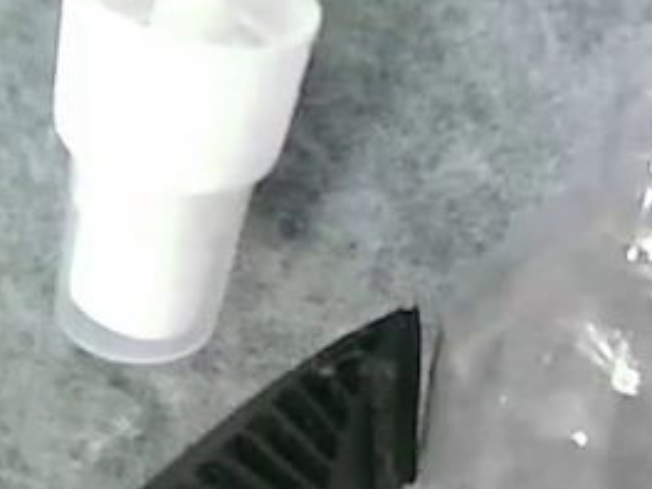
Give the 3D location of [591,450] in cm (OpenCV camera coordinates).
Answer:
(3.3, 2.6, 13.9)

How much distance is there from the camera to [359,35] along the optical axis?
0.402 feet

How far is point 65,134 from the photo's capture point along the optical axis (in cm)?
11.6

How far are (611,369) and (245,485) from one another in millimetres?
52

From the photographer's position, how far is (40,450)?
0.16 m

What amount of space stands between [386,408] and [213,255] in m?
0.03

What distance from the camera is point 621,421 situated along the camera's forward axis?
138 mm

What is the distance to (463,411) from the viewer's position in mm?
137

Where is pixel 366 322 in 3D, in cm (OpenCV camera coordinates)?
(0.5, 1.0, 14.0)

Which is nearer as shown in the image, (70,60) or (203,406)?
(70,60)

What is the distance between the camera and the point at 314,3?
114mm

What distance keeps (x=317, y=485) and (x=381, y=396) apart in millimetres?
16

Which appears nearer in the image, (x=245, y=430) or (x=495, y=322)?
(x=245, y=430)

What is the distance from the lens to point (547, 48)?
0.12m

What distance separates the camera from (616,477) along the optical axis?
14.1cm

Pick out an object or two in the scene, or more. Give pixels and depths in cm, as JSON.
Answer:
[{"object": "uncapped bottle", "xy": [645, 398], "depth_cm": 13.6}]
